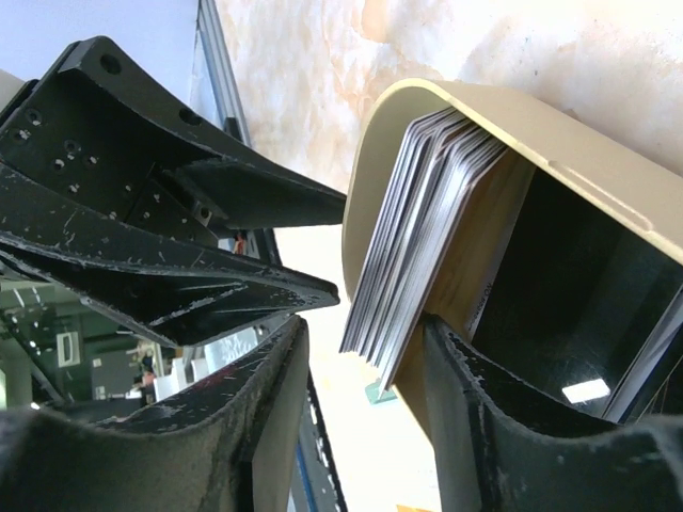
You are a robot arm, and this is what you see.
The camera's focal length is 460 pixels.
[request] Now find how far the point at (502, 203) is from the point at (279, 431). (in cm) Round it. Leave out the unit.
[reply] 9
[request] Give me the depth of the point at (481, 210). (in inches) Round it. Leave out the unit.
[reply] 5
